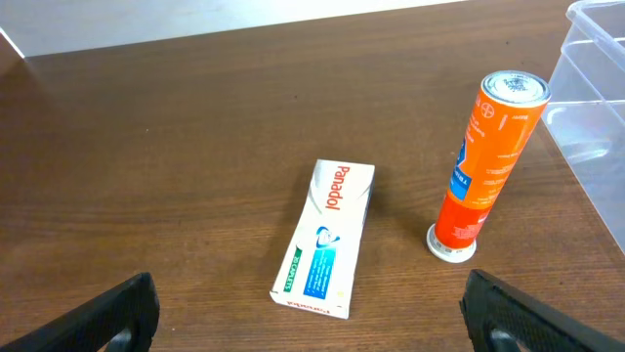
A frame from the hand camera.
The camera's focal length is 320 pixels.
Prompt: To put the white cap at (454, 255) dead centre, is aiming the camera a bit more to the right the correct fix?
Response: Yes

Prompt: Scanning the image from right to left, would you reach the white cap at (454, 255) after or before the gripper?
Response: Before

